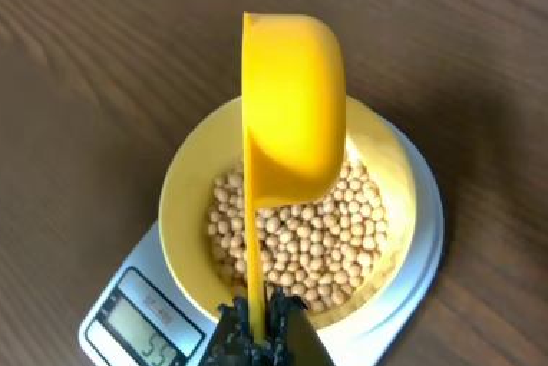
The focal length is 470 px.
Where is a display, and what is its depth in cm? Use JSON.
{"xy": [141, 335], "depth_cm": 28.0}
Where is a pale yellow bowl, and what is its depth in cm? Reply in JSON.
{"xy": [207, 155], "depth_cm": 24.6}
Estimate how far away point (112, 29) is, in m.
0.40
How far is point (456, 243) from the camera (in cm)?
26.2
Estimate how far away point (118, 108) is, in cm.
36.7
